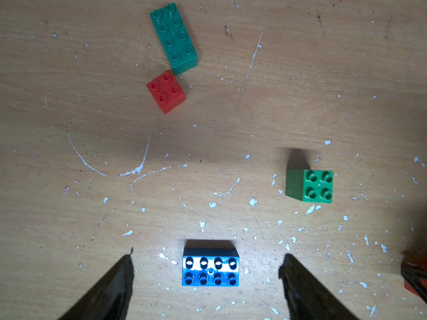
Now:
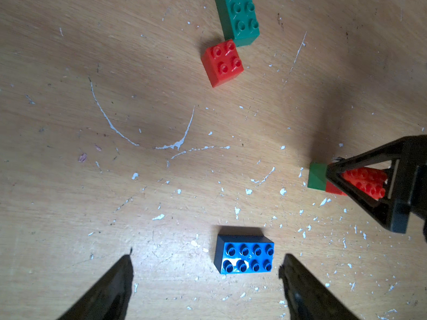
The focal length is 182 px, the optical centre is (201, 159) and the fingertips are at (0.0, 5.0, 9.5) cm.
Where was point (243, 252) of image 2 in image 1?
[202, 266]
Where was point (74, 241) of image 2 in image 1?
[67, 253]
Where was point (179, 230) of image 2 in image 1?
[147, 244]
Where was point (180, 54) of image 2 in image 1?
[132, 93]
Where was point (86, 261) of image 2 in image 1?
[76, 268]
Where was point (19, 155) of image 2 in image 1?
[28, 193]
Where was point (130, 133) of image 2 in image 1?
[99, 166]
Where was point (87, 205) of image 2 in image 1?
[73, 225]
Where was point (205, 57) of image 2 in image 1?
[150, 90]
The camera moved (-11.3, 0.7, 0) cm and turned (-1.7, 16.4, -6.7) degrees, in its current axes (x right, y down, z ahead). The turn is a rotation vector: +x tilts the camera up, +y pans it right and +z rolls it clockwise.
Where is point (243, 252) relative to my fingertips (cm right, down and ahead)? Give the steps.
Match in image 1: (202, 266)
Lens distortion: small
Corrected for the turn = (202, 266) rotated by (1.7, -16.4, 6.7) degrees = (136, 260)
Shift in x = 136 - 243 = -107 px
Pixels from centre = 136 - 201 = -65 px
Depth = (focal length * move right - pixels from centre * move ahead) / shift = (182 * (-11.3) - (-65) * 0) / (-107) = (-2056.6 - 0) / (-107) = -2056.6 / (-107) = 19.2 cm
Right of the camera: about 4.4 cm
Down from the camera: about 9.3 cm
From the fingertips = (right, down, depth) - fingertips = (4.4, 9.3, 19.2) - (0.0, 5.0, 9.5) = (4.4, 4.3, 9.7) cm
If I closed now, would that point be between the fingertips? no
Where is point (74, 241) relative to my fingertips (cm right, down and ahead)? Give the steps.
Match in image 1: (67, 253)
Lens distortion: small
Corrected for the turn = (67, 253) rotated by (1.7, -16.4, 6.7) degrees = (-50, 252)
Shift in x = -50 - 74 = -124 px
Pixels from centre = -50 - 201 = -251 px
Depth = (focal length * move right - pixels from centre * move ahead) / shift = (182 * (-11.3) - (-251) * 0) / (-124) = (-2056.6 - 0) / (-124) = -2056.6 / (-124) = 16.6 cm
Right of the camera: about -11.7 cm
Down from the camera: about 7.0 cm
From the fingertips = (right, down, depth) - fingertips = (-11.7, 7.0, 16.6) - (0.0, 5.0, 9.5) = (-11.7, 2.0, 7.1) cm
If I closed now, would that point be between the fingertips? no
